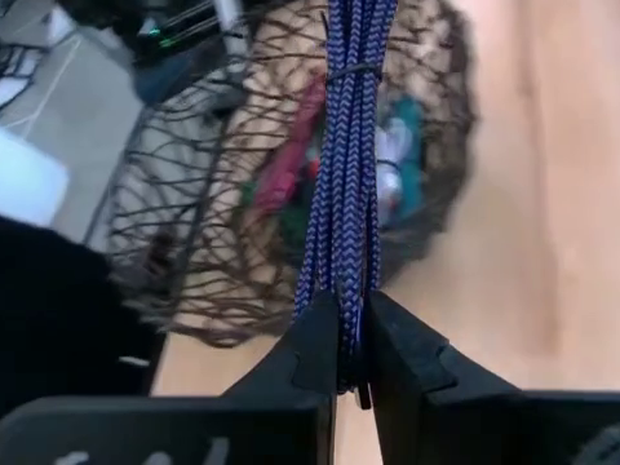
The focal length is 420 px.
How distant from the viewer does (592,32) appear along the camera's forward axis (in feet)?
1.086

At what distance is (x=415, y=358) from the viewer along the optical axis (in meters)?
0.069

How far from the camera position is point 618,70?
0.305m

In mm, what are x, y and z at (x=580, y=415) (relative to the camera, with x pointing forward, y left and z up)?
(35, -23, -16)

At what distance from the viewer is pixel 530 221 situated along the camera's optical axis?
0.945 ft

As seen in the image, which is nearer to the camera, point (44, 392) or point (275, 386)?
point (275, 386)

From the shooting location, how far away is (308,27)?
0.536 m

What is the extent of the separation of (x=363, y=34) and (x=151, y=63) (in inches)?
28.16

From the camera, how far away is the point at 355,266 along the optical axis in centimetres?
10.3

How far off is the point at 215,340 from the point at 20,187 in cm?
234.0

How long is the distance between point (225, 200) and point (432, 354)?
40.8 cm

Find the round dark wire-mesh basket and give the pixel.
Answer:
(193, 194)

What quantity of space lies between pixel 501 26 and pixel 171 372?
0.441m

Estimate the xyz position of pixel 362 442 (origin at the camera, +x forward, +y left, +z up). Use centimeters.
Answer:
(27.6, -3.5, -14.0)

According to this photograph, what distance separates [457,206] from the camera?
32.0cm

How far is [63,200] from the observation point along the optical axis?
2462 mm

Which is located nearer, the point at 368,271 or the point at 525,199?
the point at 368,271

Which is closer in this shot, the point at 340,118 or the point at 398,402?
the point at 398,402
